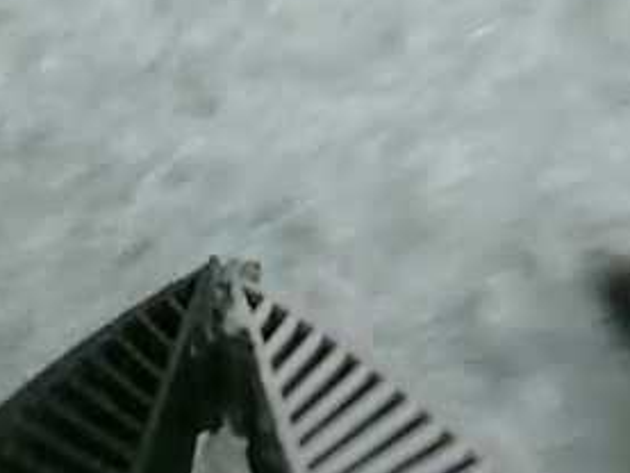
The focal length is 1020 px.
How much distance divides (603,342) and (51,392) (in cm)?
16.0

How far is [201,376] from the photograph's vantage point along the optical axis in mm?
124

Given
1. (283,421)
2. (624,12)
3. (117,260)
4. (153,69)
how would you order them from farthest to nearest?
1. (624,12)
2. (153,69)
3. (117,260)
4. (283,421)

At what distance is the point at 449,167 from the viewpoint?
260 mm

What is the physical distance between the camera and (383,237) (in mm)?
244

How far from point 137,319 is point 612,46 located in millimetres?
213

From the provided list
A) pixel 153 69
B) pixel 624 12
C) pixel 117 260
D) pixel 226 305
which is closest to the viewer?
pixel 226 305

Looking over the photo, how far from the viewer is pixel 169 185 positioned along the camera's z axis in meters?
0.24

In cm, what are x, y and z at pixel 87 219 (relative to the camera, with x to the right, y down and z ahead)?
(-5.2, -0.4, 23.3)

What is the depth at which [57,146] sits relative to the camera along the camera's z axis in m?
0.24

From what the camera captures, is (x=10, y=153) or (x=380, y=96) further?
(x=380, y=96)

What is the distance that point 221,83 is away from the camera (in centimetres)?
26.3

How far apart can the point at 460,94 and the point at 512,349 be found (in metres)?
0.08

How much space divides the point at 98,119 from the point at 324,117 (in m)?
0.06

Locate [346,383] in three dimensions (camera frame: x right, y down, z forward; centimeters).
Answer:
(0.3, 1.5, 10.8)

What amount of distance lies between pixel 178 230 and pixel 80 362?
0.12m

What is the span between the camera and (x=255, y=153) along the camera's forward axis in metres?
0.25

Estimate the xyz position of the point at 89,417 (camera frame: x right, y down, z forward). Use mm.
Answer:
(-23, 19, 107)

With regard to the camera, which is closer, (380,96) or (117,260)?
(117,260)

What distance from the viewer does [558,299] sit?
9.57 inches

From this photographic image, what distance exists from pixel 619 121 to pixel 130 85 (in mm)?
131

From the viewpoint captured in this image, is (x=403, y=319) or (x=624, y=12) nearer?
(x=403, y=319)

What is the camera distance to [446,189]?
10.06 inches
